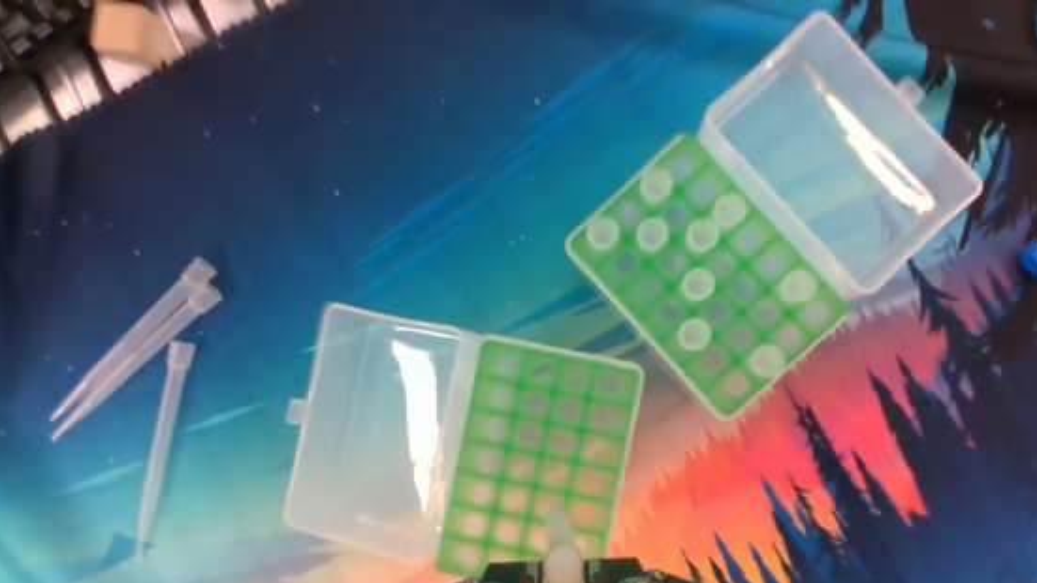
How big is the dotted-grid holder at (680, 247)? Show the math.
True size ≈ 12.1 cm
Opposite edges: (624, 189), (787, 365)
Apparent size = √((787 - 624)² + (365 - 189)²) = 240 px
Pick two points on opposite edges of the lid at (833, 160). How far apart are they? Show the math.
True size ≈ 9.9 cm
Opposite edges: (771, 218), (907, 93)
Apparent size = √((907 - 771)² + (218 - 93)²) = 185 px
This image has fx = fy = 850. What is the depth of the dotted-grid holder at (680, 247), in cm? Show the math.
Distance = focal length × true size / apparent size = 850 × 12.1 / 240 = 42.9 cm
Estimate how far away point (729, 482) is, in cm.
56.2
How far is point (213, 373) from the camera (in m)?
0.574
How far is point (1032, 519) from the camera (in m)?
0.555
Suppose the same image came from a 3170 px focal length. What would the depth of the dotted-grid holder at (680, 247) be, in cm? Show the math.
Distance = focal length × true size / apparent size = 3170 × 12.1 / 240 = 159.8 cm
